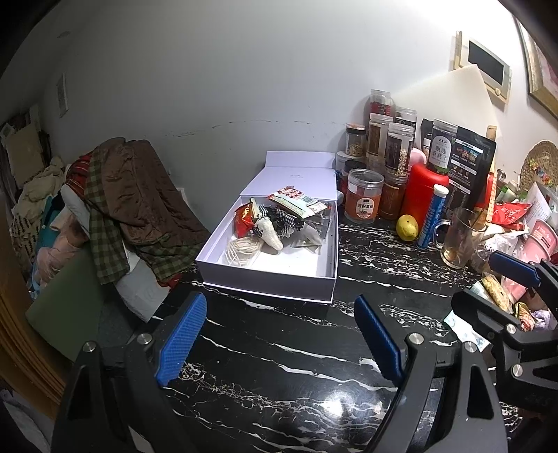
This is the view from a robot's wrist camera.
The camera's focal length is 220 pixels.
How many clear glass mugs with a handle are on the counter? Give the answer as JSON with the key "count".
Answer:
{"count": 1}
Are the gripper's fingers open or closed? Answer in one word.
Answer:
Open
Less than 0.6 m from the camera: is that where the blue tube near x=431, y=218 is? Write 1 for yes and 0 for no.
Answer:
1
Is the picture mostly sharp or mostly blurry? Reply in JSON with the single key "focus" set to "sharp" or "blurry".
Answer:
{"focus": "sharp"}
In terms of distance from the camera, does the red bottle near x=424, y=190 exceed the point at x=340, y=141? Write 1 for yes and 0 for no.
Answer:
0
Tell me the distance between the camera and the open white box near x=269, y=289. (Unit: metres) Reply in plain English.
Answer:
In camera coordinates, the open white box near x=269, y=289 has a depth of 0.333 m.
